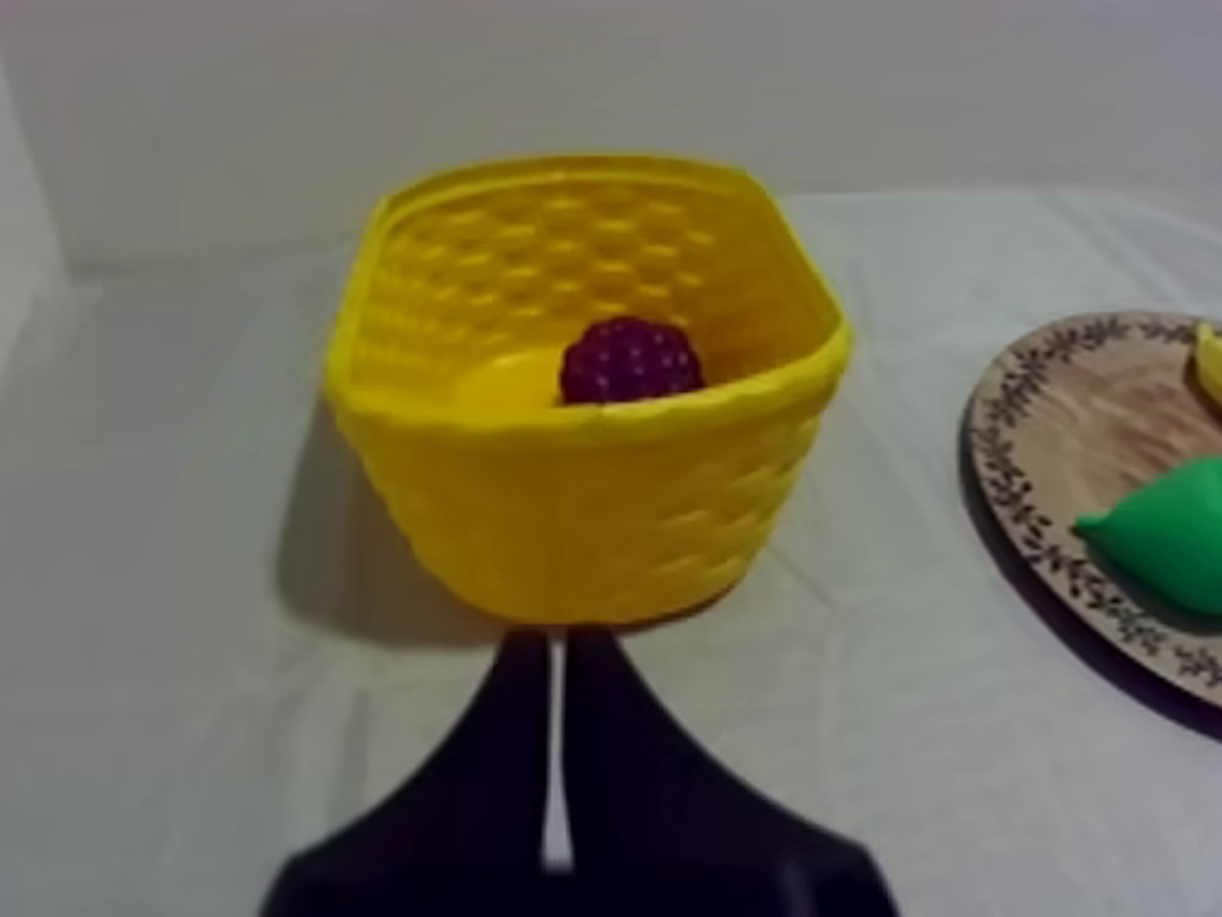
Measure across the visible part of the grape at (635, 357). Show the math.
True size ≈ 6.3 cm
Opposite edges: (562, 368), (692, 349)
Size in pixels = √((692 - 562)² + (368 - 349)²) = 131 px
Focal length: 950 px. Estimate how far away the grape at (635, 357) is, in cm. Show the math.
Depth = focal length · true size / size in pixels = 950 · 6.3 / 131 = 45.7 cm
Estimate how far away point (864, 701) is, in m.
0.332
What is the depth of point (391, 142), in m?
0.645
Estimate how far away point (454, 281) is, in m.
0.491
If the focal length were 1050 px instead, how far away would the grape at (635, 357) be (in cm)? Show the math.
Depth = focal length · true size / size in pixels = 1050 · 6.3 / 131 = 50.5 cm
